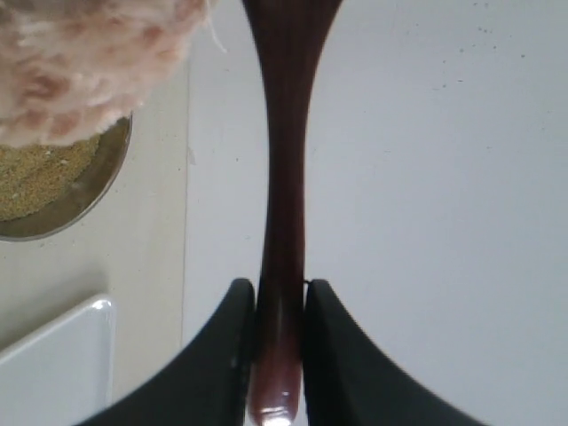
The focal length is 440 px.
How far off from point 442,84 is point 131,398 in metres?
0.380

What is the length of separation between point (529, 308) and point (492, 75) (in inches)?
8.62

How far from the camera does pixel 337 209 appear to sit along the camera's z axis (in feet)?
1.533

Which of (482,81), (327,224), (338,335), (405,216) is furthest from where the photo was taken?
(327,224)

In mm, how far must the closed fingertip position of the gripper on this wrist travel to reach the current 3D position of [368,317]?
403

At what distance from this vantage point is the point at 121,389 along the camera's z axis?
52.8cm

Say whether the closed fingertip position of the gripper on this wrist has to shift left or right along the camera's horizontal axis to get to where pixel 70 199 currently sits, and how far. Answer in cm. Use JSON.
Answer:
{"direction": "left", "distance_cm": 14.7}

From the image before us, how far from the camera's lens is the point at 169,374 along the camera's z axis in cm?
7.3

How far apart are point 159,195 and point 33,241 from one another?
16.0 centimetres

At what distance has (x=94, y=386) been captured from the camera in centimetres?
47.6

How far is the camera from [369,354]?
8.1 centimetres

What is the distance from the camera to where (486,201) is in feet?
1.312

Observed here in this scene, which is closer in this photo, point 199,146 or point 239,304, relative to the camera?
point 239,304

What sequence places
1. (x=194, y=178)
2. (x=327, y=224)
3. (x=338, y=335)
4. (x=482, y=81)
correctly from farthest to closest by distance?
(x=194, y=178), (x=327, y=224), (x=482, y=81), (x=338, y=335)

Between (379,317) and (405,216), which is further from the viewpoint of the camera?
(379,317)

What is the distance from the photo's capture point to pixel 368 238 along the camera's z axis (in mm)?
463

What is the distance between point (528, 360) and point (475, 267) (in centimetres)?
10.7

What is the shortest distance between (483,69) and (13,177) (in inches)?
14.13

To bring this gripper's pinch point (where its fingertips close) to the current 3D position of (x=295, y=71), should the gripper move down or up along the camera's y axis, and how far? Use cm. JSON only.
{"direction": "up", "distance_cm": 5.9}

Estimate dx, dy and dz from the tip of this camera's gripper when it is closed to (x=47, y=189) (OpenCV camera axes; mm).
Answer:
(-158, -35, 177)

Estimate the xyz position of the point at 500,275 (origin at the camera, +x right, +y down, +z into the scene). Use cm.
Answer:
(20.5, 7.6, 41.6)

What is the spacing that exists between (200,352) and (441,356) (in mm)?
457

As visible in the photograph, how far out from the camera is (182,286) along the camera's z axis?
0.601m

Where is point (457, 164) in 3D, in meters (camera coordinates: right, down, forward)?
(0.160, -0.027, 0.401)

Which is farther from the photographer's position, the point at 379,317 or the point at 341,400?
the point at 379,317

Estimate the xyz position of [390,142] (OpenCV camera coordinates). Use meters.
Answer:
(0.104, -0.050, 0.420)

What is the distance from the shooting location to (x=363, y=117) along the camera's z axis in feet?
1.386
